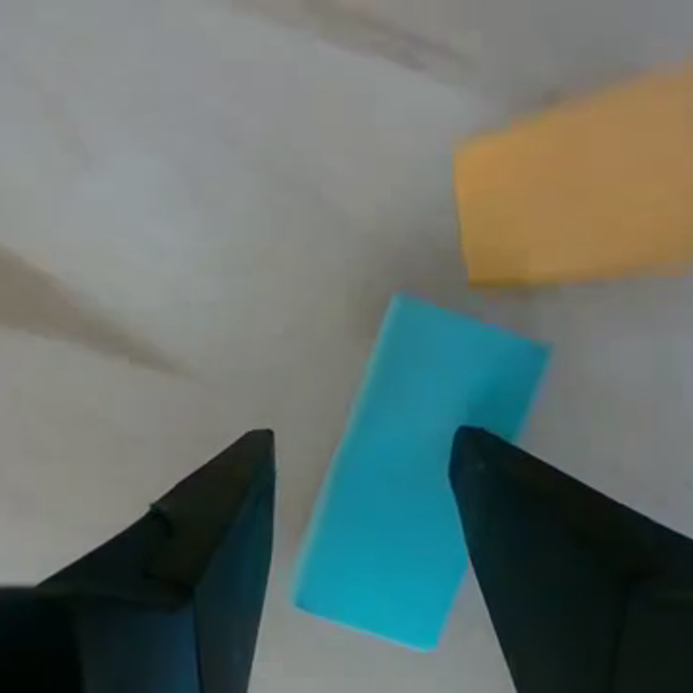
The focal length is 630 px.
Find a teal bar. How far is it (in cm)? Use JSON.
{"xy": [414, 472], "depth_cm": 10.3}
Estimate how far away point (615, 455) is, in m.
0.12
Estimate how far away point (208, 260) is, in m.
0.13
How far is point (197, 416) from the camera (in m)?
0.13
